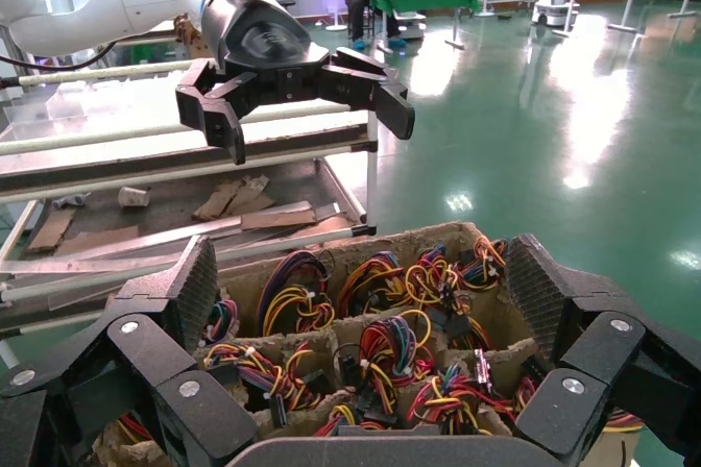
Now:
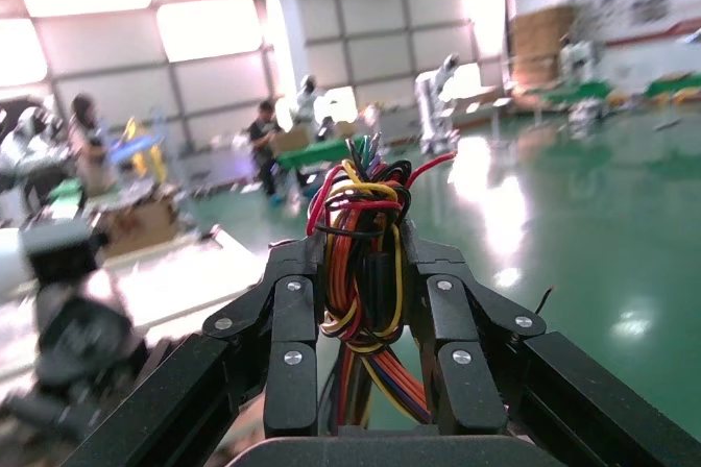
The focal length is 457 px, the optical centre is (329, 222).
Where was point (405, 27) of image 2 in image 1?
out of view
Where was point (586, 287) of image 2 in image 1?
[676, 198]
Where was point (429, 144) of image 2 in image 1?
[542, 13]
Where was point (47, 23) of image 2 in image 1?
out of view
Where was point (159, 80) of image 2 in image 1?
out of view
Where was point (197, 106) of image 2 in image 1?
out of view
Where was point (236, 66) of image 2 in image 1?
out of view
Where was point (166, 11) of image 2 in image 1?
out of view
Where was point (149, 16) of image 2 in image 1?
out of view
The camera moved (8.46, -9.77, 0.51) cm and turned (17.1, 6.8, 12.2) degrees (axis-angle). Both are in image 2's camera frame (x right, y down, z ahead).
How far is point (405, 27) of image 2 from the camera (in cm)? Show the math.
In image 1: out of view, so can't triangulate
Depth ≈ 602.1 cm
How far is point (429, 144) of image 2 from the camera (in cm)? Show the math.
In image 1: (542, 13)
Lens distortion: small
Corrected for the turn = (542, 13) rotated by (-17.1, -6.8, -12.2) degrees = (435, 137)
Shift in y = 137 - 144 = -7 px, too small to triangulate
Depth ≈ 565.8 cm
